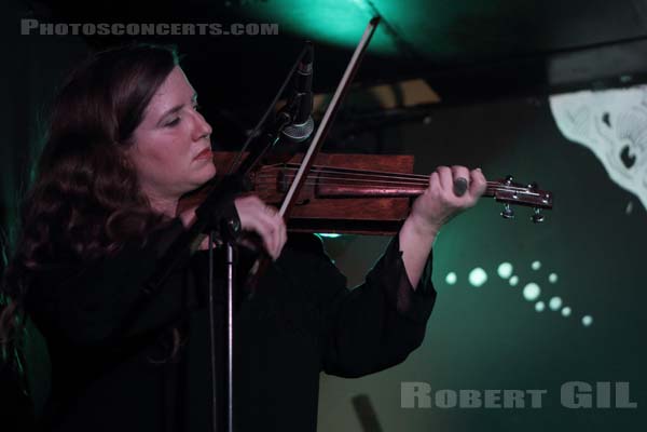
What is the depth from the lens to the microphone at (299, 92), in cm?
272.9
